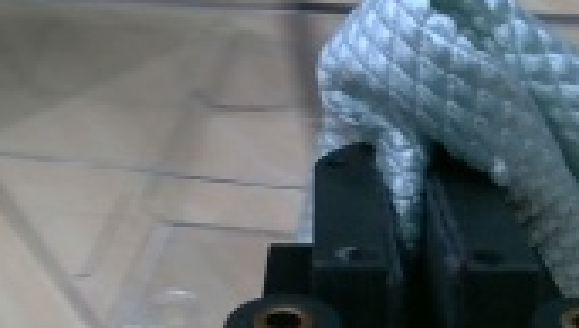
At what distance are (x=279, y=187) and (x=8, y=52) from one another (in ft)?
0.483

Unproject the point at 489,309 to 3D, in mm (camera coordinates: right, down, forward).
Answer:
(20, 14, 72)

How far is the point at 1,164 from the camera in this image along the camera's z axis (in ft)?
0.887

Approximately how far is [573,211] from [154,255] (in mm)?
161

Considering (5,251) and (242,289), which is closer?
(242,289)

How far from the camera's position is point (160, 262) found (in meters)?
0.231

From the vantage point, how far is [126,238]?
23.9 centimetres

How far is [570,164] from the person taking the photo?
0.094m

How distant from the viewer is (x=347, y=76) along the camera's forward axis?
0.306ft

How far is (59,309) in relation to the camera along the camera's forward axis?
225 millimetres

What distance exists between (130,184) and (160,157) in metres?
0.015

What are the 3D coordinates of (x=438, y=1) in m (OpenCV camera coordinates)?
(0.018, -0.020, 0.090)

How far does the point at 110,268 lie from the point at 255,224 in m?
0.047

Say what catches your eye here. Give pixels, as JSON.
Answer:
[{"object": "clear wall", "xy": [110, 164]}]

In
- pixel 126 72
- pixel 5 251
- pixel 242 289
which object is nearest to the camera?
pixel 242 289

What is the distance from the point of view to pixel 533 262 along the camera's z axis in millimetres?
73

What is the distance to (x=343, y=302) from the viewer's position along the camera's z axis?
0.075 metres

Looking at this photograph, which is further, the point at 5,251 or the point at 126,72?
the point at 126,72
